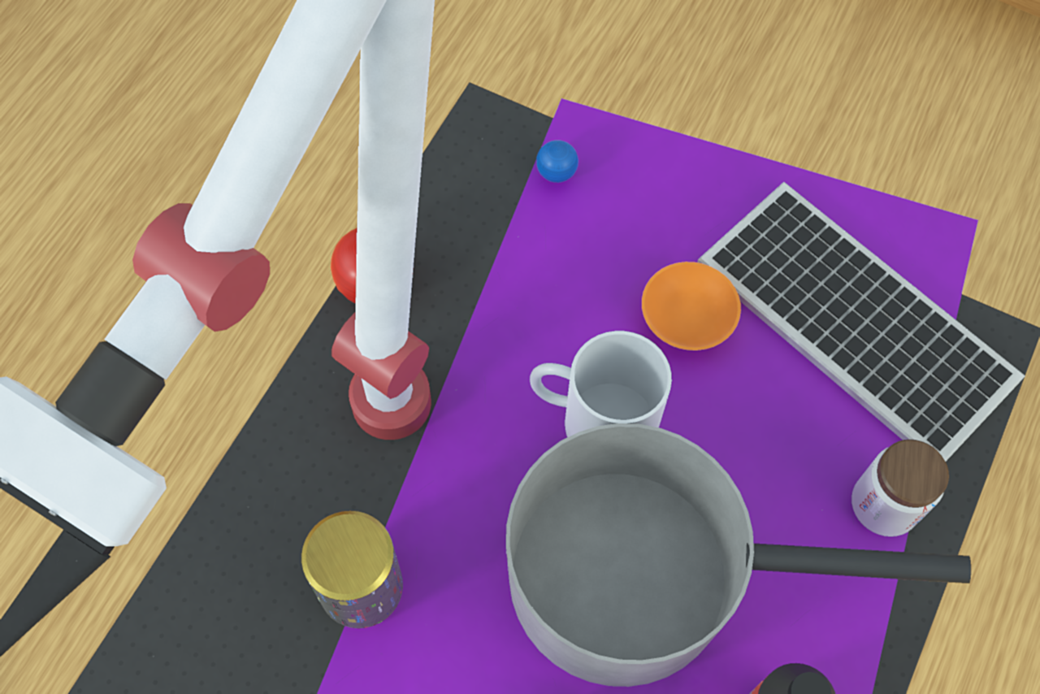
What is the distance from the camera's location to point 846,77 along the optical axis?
2.461 metres

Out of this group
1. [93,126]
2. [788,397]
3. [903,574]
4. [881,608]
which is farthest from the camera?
[93,126]

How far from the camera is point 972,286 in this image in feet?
7.431

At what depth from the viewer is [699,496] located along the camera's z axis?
1.101m

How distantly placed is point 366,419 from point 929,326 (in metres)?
0.546

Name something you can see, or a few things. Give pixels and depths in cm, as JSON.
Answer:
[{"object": "mug", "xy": [610, 383], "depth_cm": 118.1}, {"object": "can", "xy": [353, 569], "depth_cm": 99.6}]

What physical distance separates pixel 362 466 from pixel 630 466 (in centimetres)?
24.6

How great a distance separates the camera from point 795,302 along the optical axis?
120.6 centimetres

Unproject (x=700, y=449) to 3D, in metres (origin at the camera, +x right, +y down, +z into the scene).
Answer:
(0.151, 0.086, 1.036)

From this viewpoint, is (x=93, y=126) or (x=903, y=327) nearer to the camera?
(x=903, y=327)

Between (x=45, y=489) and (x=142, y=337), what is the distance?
10.4 centimetres

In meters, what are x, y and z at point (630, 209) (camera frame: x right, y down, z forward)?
(0.112, -0.140, 1.269)

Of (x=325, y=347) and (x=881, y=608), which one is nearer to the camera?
(x=881, y=608)

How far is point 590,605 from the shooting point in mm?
1092

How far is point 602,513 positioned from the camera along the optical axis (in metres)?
1.127

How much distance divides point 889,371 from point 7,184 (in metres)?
1.783

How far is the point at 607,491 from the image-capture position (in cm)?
113.7

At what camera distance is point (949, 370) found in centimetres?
117.7
